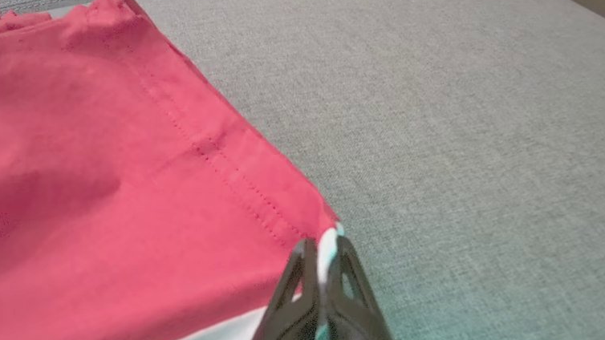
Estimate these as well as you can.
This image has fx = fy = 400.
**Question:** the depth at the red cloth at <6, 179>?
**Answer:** Somewhere near 0.146 m.

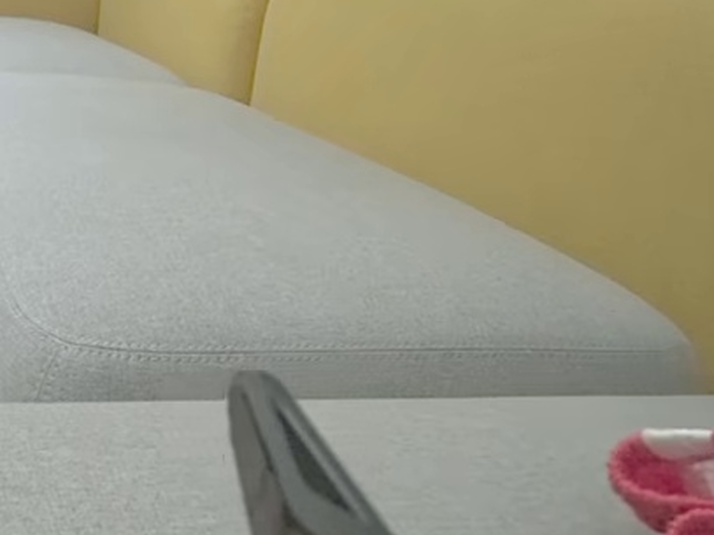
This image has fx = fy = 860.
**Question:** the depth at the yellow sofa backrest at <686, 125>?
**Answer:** Somewhere near 0.870 m.

